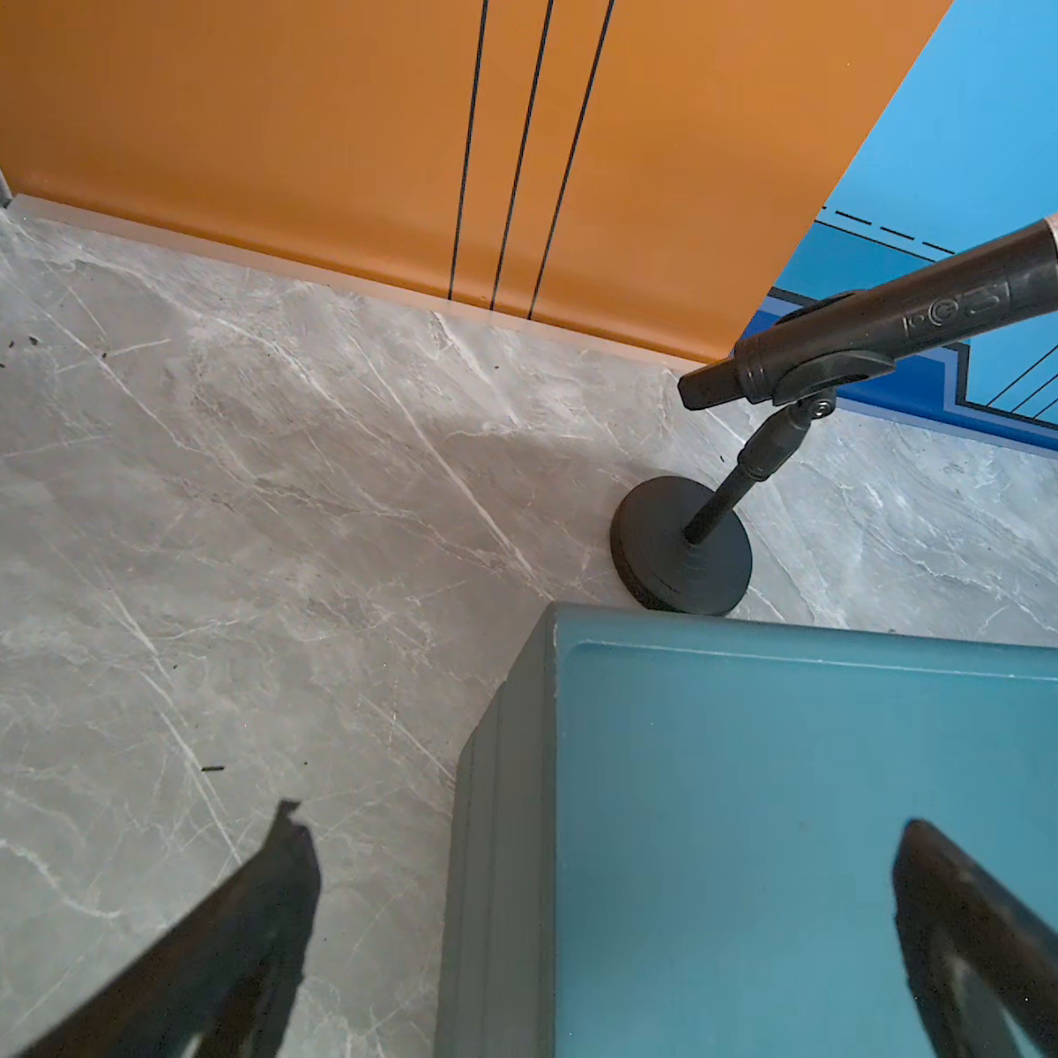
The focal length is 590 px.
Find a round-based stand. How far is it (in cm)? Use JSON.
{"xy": [692, 578], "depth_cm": 43.2}
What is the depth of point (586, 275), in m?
0.52
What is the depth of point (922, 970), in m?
0.09
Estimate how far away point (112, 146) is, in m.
0.42
